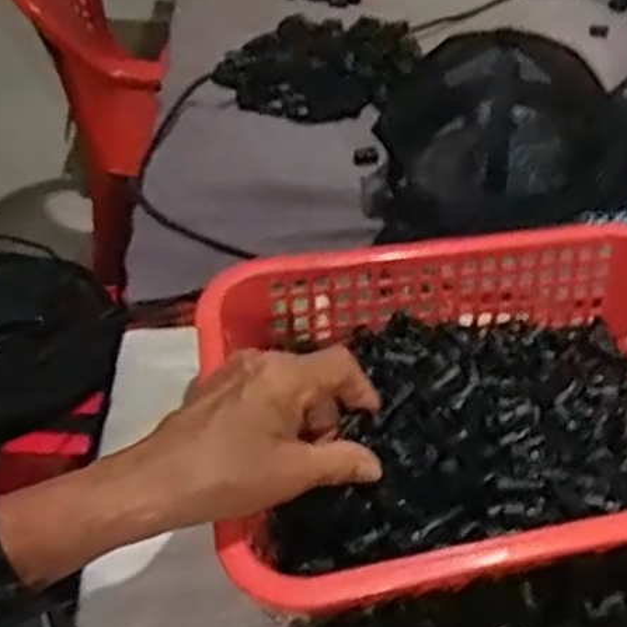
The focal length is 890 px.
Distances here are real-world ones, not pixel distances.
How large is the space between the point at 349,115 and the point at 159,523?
0.457 meters

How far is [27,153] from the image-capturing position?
1.428 meters

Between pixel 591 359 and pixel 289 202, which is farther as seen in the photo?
pixel 289 202

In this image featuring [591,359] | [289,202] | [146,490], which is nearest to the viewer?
[146,490]

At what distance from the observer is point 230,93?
30.03 inches

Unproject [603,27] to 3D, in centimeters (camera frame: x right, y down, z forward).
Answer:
(30.2, -29.8, 90.0)

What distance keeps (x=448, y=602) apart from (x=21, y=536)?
201mm

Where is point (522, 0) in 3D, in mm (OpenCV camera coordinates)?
(219, -326, 912)

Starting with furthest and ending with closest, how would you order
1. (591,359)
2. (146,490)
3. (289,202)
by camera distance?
(289,202)
(591,359)
(146,490)

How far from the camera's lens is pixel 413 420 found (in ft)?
1.626

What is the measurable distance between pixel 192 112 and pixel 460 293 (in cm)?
31.1

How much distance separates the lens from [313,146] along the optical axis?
2.335 ft

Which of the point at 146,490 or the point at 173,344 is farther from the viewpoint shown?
the point at 173,344

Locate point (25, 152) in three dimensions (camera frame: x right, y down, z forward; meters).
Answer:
(-0.431, -0.245, 1.430)

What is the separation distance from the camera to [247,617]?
0.456 metres

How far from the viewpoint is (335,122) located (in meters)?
0.736

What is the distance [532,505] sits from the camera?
1.451 feet

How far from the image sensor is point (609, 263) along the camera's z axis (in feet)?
1.846

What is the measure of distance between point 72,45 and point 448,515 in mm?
580

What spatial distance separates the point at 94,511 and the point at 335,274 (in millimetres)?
213

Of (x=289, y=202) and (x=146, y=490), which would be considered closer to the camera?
(x=146, y=490)

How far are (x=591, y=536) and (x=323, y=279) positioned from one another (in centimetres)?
21.9

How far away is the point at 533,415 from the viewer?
1.632ft
